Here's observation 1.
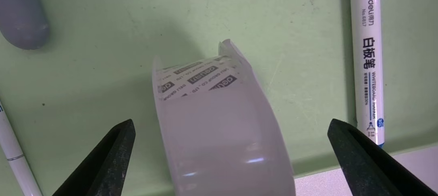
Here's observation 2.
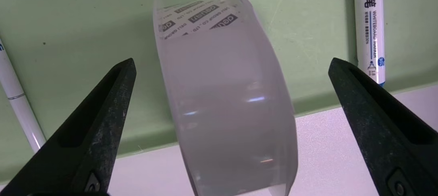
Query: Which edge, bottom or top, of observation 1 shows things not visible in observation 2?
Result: Top.
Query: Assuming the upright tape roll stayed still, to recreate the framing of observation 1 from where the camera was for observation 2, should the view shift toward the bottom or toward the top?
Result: Toward the top.
